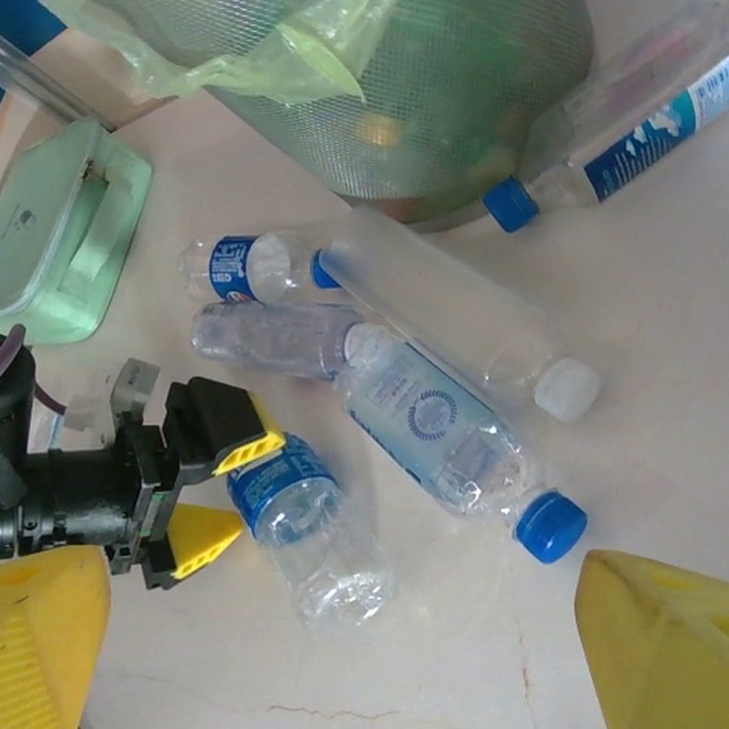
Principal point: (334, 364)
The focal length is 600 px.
From the gripper's fingertips, what is the position of the pale blue label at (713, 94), in centimetres? Axes: x right, y down, z forward. (20.2, -17.8, 22.3)
Give the vector from the gripper fingertips to the blue-capped bottle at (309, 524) in centimetres, in the camera frame with x right, y down, z forward. (-1.7, 6.6, 27.7)
